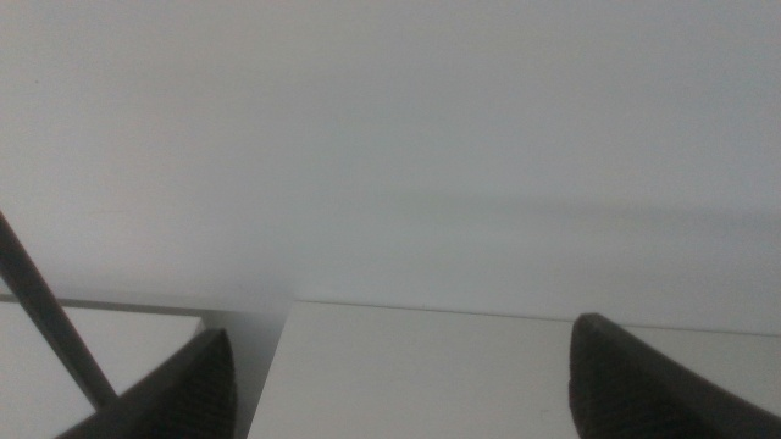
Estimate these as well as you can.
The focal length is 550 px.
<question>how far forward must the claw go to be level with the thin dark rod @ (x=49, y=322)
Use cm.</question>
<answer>About 20.9 cm.</answer>
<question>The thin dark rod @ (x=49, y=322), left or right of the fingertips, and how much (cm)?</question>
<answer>22.3 cm left.</answer>
